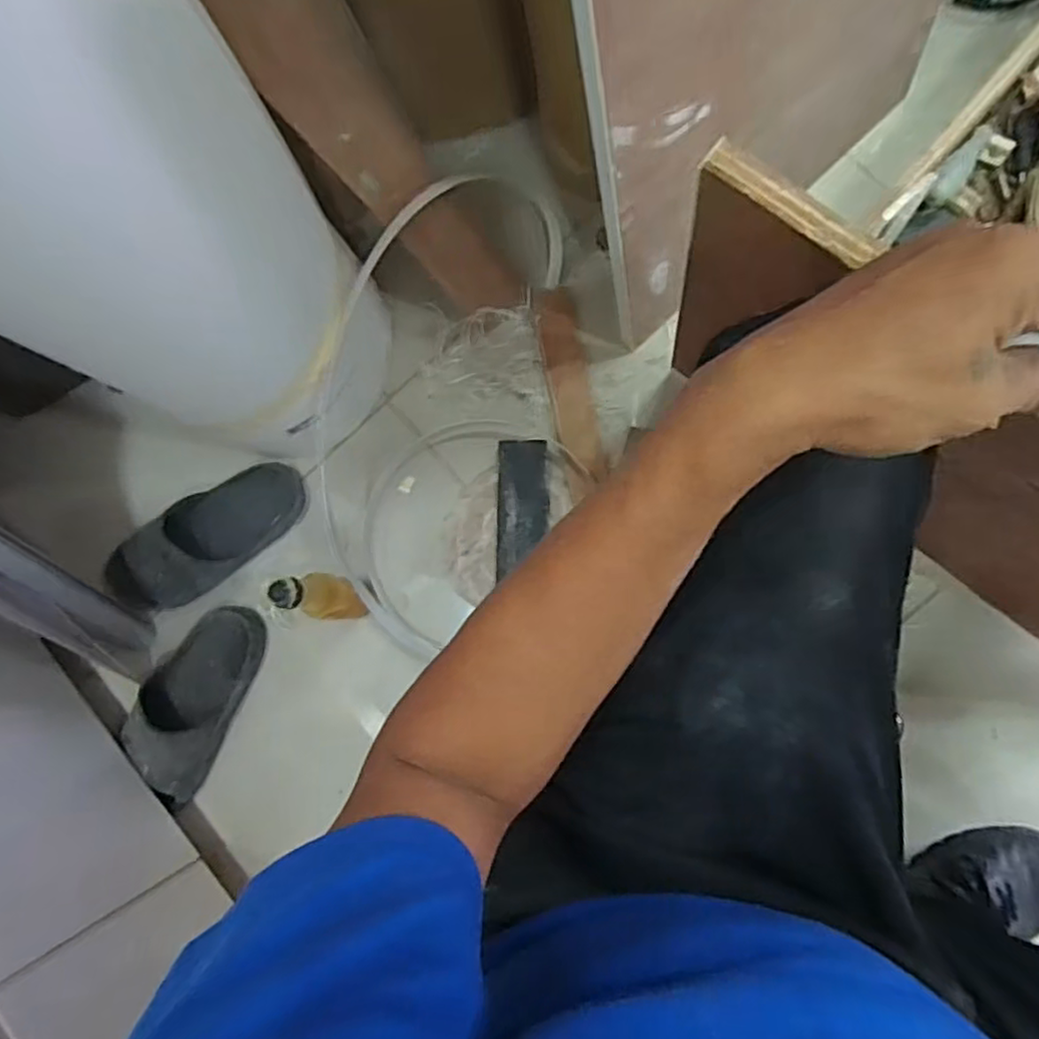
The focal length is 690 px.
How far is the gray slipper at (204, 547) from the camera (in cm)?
85.0
